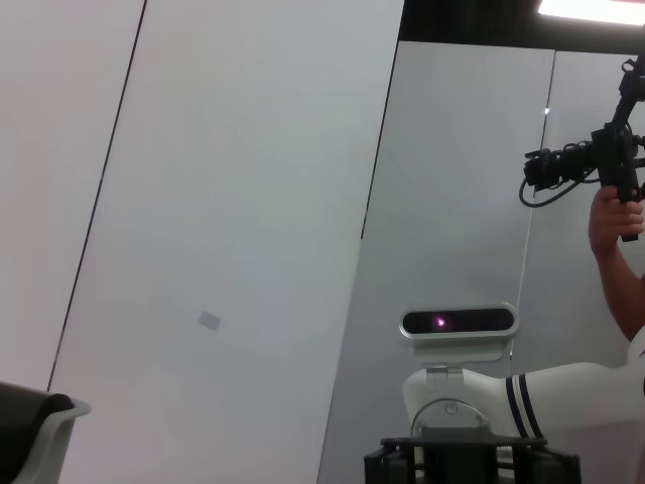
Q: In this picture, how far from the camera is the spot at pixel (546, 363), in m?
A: 1.275
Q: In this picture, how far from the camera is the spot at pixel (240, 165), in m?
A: 0.908
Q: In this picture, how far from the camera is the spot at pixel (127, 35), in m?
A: 0.888
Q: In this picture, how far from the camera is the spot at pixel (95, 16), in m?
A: 0.864
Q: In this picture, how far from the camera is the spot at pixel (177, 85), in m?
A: 0.907
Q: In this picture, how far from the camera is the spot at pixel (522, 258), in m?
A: 1.351
